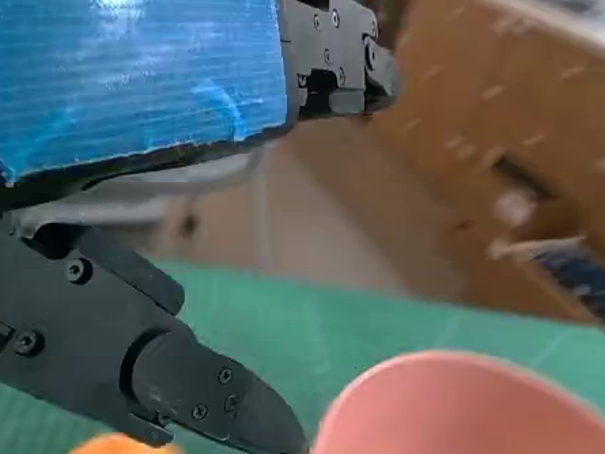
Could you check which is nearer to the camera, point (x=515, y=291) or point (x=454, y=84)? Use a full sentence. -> When point (x=515, y=291) and point (x=454, y=84) are compared by distance to the camera, the closer is point (x=515, y=291).
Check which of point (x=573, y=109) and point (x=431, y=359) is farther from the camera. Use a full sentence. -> Between point (x=431, y=359) and point (x=573, y=109), the one that lies farther from the camera is point (x=573, y=109).
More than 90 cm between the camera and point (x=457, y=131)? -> Yes
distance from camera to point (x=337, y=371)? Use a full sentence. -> The picture puts point (x=337, y=371) at a depth of 40 cm.
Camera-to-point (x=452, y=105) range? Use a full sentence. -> The camera is separated from point (x=452, y=105) by 213 cm.
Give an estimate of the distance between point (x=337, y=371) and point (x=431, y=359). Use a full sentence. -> distance from point (x=337, y=371) to point (x=431, y=359) is roughly 12 cm
